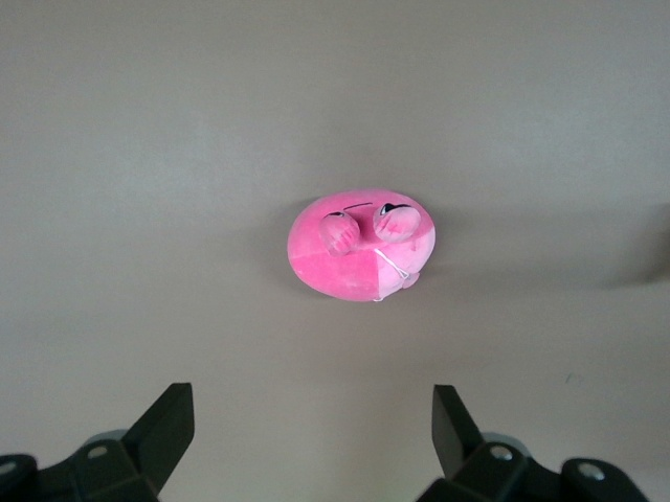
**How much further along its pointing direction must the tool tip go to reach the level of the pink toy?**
30.4 centimetres from the fingertips.

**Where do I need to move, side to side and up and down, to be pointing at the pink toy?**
It needs 3.6 centimetres right and 4.7 centimetres up.

